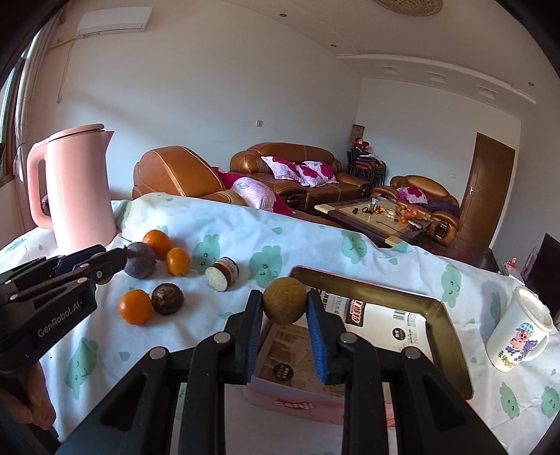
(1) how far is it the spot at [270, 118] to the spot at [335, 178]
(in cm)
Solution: Approx. 131.9 centimeters.
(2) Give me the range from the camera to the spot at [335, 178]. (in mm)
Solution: Approx. 3140 millimeters.
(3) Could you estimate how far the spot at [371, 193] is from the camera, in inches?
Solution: Approx. 136.1 inches.
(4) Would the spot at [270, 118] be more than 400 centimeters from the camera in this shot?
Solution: No.
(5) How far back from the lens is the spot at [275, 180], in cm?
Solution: Approx. 224.1 centimeters.
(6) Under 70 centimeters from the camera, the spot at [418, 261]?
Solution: Yes.
